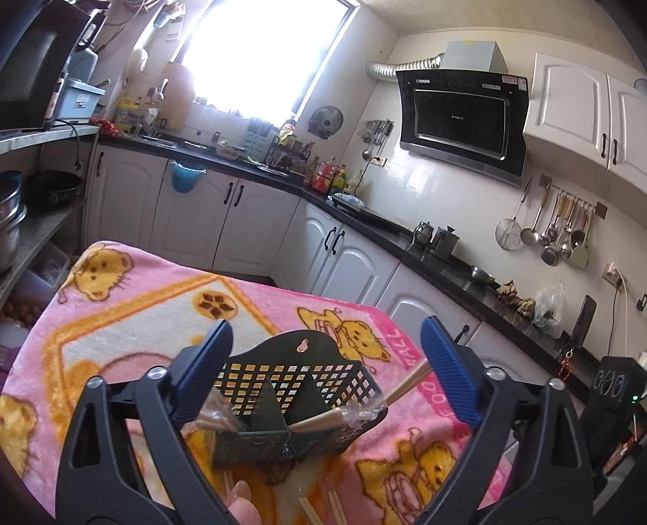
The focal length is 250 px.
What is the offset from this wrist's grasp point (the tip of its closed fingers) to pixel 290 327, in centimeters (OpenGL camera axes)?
(-6.5, -10.6, -35.2)

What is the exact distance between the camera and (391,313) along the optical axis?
916 millimetres

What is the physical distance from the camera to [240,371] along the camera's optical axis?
0.211 meters

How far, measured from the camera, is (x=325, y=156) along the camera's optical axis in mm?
2013

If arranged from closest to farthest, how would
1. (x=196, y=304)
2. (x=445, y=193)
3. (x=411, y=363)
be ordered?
1. (x=196, y=304)
2. (x=411, y=363)
3. (x=445, y=193)

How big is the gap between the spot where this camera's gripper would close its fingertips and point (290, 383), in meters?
0.156

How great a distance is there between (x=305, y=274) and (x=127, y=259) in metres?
1.035

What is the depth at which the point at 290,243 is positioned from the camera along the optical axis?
1540 millimetres

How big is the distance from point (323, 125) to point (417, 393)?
1991 mm

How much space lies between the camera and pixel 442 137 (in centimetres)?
126.3

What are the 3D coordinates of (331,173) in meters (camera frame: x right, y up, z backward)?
(0.065, 0.624, -1.779)

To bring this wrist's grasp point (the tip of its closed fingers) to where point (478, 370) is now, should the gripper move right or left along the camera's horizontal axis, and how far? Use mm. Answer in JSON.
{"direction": "right", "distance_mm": 54}

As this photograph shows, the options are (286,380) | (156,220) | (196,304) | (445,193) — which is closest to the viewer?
(286,380)

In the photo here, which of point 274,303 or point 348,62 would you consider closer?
point 274,303

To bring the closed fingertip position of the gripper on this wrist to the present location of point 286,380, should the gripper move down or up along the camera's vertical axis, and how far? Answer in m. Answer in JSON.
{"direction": "down", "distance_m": 0.097}

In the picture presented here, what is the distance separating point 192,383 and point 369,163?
200.7 cm

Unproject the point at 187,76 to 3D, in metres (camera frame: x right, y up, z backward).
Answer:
(-0.919, 1.233, -1.170)

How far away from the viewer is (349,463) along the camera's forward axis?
0.239 metres

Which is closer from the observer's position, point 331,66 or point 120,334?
point 120,334

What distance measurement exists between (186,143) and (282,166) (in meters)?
0.736

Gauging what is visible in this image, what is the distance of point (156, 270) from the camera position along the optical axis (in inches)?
17.29

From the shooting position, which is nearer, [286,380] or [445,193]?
[286,380]

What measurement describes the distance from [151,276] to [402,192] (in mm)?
1566

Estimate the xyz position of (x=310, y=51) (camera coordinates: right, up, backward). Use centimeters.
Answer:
(-10.5, 176.2, -159.4)

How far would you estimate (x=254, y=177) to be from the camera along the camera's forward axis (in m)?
1.293

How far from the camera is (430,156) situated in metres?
1.451

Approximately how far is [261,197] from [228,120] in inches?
29.48
